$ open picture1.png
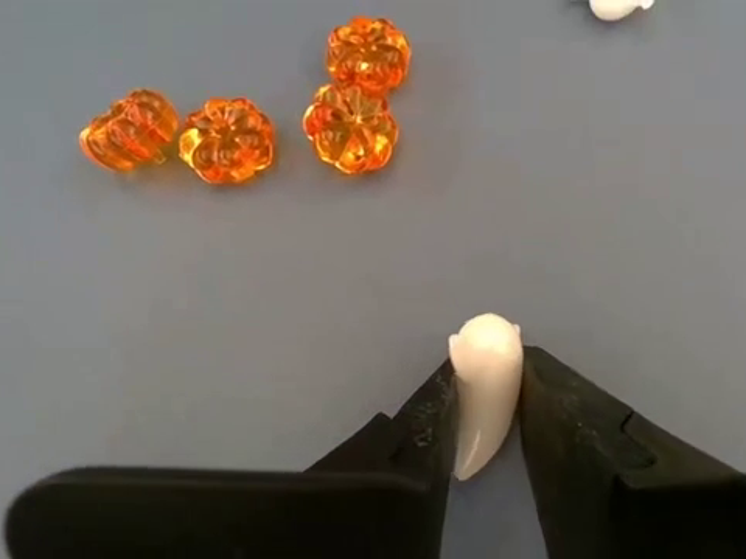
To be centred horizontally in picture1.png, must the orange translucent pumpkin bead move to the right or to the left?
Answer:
right
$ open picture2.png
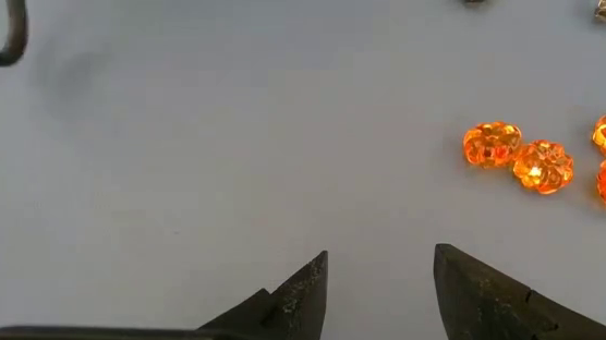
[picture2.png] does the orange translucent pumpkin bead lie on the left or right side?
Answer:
right
